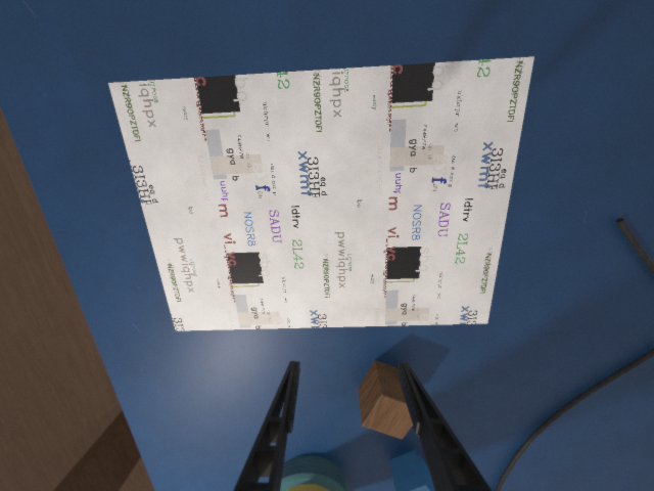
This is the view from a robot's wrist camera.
The distance from the fingertips to the sheet of paper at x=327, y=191 is 0.13 m.
With respect to the gripper tips, the lateral displacement of the cube at x=383, y=401 is 0.04 m to the right.
Your fingertips get to the spot at x=183, y=57 if you move the hand 0.11 m to the left, 0.15 m up and 0.12 m forward.
